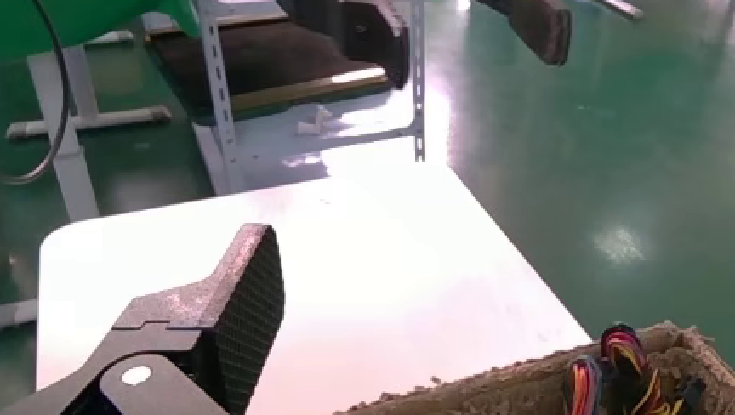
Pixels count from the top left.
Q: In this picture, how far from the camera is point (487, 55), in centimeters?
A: 297.3 centimeters, roughly.
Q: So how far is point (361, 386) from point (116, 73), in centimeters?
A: approx 249.3 centimeters
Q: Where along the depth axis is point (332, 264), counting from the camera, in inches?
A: 38.3 inches from the camera.
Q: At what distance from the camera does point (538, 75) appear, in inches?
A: About 109.9 inches.
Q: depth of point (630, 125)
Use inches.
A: About 95.8 inches from the camera.
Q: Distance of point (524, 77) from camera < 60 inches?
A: no
